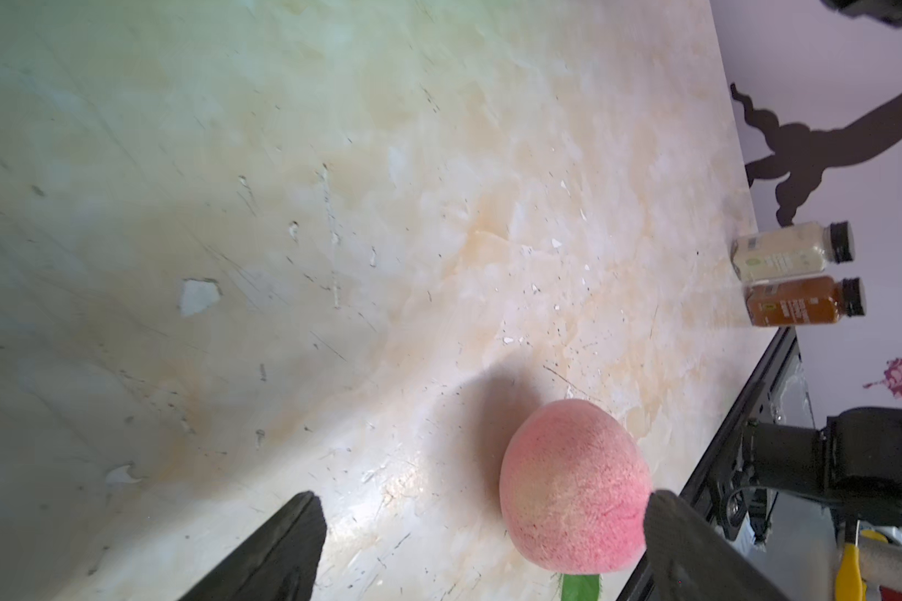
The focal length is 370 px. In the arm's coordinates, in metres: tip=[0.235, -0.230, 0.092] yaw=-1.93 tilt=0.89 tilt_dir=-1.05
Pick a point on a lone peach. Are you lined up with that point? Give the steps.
Lone peach: pixel (573, 491)
Where the gripper would land, going straight down: (361, 460)
Offset right in the picture ≈ 0.068 m
Offset up in the picture ≈ -0.011 m
Picture right, in the arm's axes = (cos(yaw), sin(yaw)) = (cos(-1.93), sin(-1.93)) = (-0.352, -0.936)
Picture up, in the arm's axes = (-sin(yaw), cos(yaw)) = (0.936, -0.352)
Move = offset right · picture right + offset up · picture up = 0.068 · (-0.352, -0.936) + (-0.011) · (0.936, -0.352) = (-0.034, -0.060) m
New position = tip + move = (0.235, -0.230) + (-0.034, -0.060) = (0.201, -0.290) m
Length of the move = √((-0.034)² + (-0.060)²) = 0.069 m
Lined up (within 0.02 m)? 0.069 ≥ 0.02, so no
